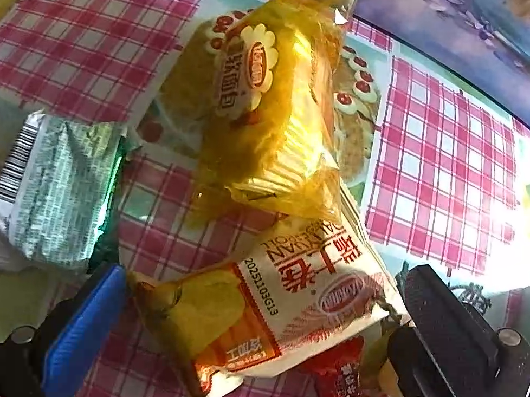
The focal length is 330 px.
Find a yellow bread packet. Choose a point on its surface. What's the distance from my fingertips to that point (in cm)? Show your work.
Where the fingertips would meet: pixel (261, 253), depth ≈ 13.1 cm
Yellow bread packet: pixel (267, 148), depth ≈ 11.4 cm
Forward = object depth - fingertip depth = 11.4 - 13.1 = -1.7 cm
Right of the fingertips ≈ 0.2 cm
Down from the fingertips ≈ -4.1 cm
Distance = √(forward² + right² + down²) = √((-1.7)² + 0.2² + (-4.1)²) = 4.4 cm
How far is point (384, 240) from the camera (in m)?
0.155
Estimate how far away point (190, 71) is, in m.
0.165
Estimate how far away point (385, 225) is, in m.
0.158
